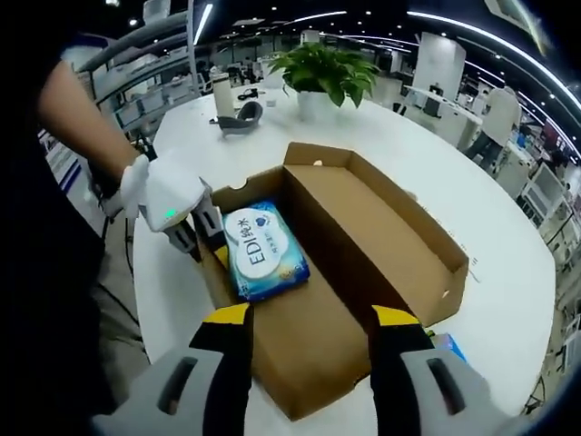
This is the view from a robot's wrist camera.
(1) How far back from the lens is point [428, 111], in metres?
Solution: Point [428, 111] sits about 3.135 m away.
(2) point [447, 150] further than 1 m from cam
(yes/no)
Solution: No.
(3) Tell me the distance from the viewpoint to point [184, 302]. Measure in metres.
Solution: Close to 0.231 m.
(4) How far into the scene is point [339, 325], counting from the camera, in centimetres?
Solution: 22.4 cm or so.
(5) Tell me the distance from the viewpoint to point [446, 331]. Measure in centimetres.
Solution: Maybe 20.3 cm.
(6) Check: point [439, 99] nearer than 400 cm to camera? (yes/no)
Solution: Yes.
